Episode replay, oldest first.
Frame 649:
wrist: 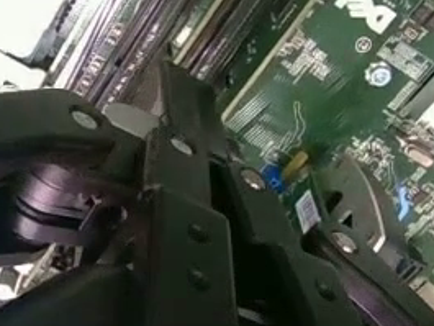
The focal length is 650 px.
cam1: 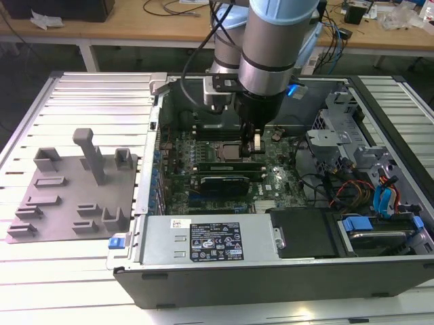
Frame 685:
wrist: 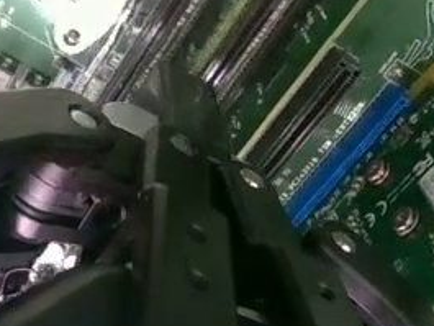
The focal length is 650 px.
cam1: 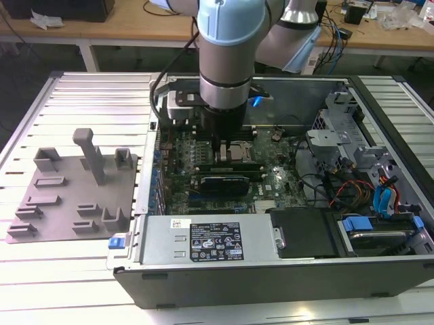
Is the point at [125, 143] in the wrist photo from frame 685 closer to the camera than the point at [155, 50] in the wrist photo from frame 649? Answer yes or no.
Yes

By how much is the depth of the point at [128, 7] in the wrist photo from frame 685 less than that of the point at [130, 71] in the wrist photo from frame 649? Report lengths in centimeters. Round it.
4 centimeters

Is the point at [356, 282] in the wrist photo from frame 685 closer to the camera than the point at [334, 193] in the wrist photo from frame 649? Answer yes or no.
Yes

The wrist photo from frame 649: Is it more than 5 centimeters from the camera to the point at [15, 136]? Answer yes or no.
Yes

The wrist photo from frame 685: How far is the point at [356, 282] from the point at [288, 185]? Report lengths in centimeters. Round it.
9 centimeters

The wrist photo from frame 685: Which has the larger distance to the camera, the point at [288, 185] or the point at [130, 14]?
The point at [288, 185]

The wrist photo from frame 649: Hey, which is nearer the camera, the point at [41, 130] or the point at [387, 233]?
The point at [41, 130]

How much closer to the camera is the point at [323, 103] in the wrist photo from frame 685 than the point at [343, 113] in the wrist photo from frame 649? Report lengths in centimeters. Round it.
3 centimeters

